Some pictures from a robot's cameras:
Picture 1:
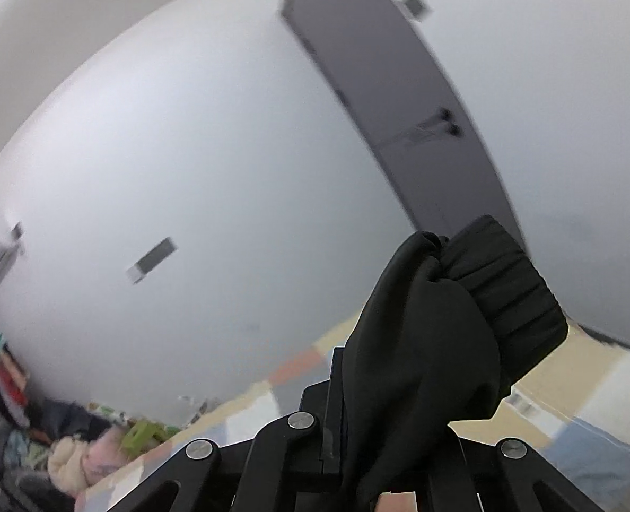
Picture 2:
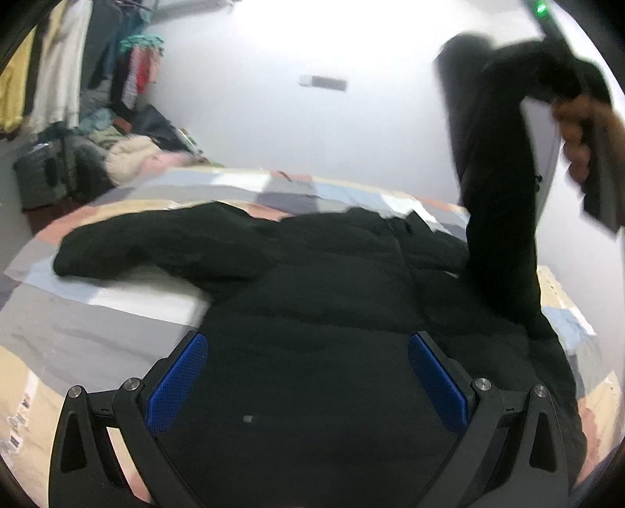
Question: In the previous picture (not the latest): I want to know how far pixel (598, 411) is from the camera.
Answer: 0.26 m

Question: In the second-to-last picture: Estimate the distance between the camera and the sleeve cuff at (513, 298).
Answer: 0.08 m

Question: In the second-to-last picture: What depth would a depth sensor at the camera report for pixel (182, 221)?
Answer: 1.75 m

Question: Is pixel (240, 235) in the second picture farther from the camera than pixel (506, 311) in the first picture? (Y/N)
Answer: Y

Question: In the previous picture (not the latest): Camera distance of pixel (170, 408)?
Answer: 1.85 m

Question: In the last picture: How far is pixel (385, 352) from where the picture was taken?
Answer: 0.25 m

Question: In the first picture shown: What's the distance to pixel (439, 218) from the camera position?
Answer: 1.63 m

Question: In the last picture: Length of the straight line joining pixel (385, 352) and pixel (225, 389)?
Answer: 0.17 m

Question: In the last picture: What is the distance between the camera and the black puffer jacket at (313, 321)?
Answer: 0.28 m

